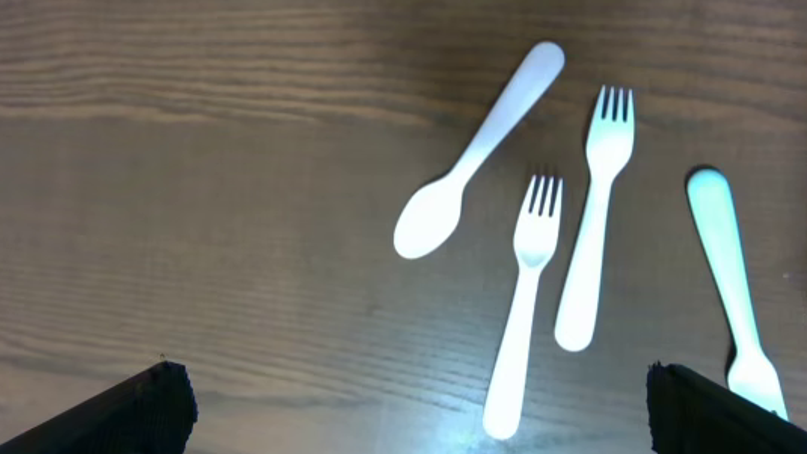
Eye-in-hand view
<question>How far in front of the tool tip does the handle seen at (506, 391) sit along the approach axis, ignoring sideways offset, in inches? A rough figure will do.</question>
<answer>About 6 inches, forward only.</answer>
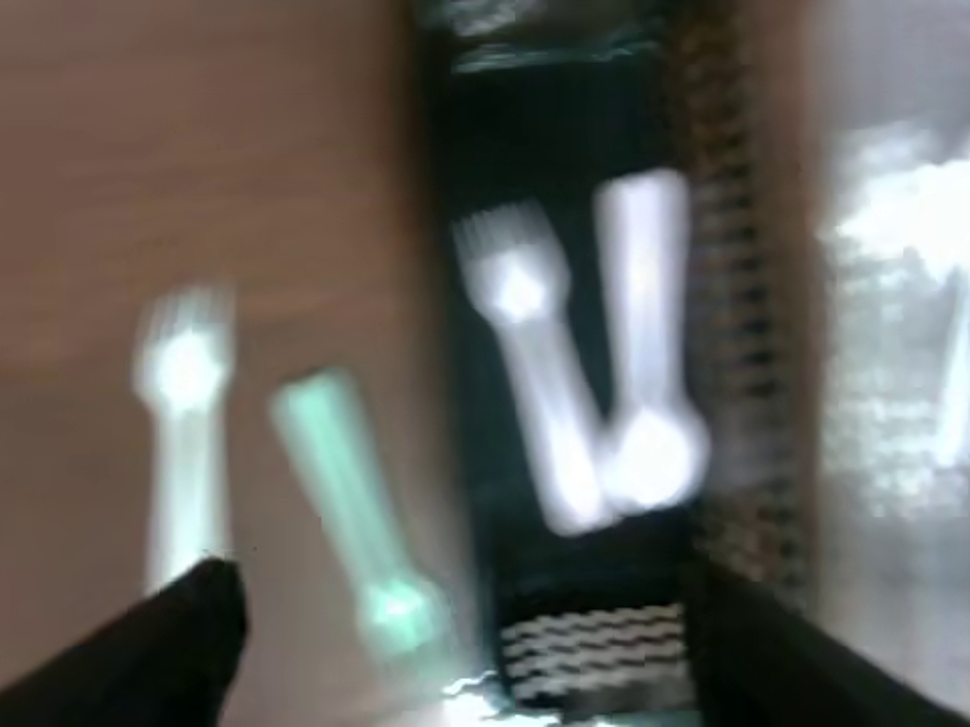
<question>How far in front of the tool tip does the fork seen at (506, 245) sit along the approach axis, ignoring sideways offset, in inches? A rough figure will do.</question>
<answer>About 9 inches, forward only.</answer>
